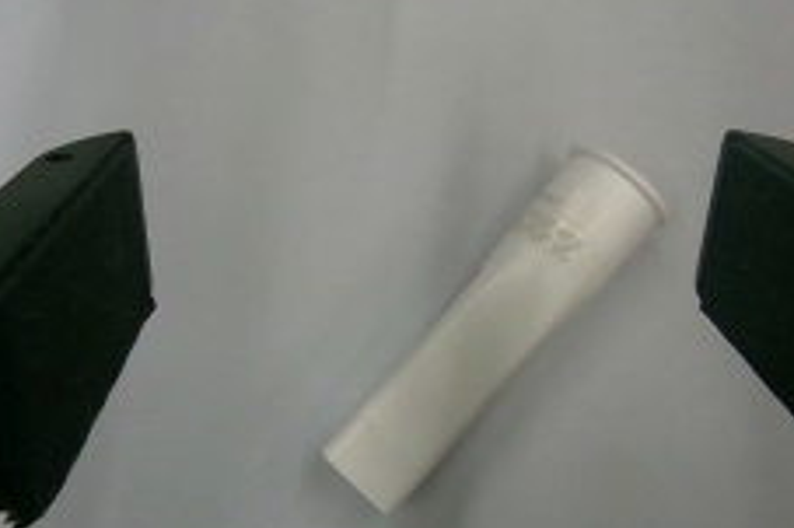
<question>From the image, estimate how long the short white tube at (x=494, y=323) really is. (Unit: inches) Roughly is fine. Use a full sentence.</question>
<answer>The real-world length of the short white tube at (x=494, y=323) comes to approximately 4 inches.</answer>
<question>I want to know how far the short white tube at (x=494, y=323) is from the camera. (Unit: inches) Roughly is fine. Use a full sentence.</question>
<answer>From where the picture was taken, the short white tube at (x=494, y=323) is about 6 inches away.</answer>
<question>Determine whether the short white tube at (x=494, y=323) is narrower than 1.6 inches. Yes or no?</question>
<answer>Yes.</answer>
